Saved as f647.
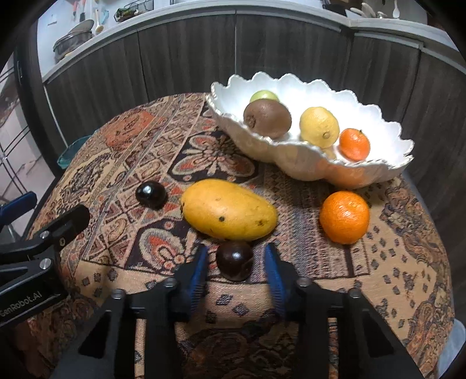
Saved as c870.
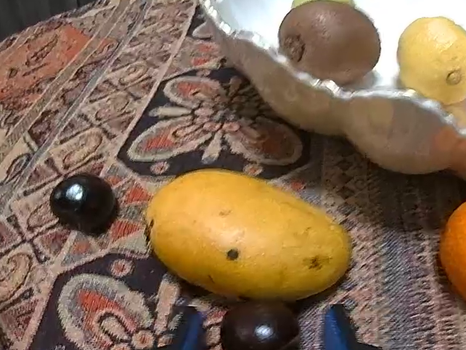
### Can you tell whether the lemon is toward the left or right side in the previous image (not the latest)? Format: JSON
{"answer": "right"}

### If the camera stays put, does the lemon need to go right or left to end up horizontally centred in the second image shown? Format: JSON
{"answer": "left"}

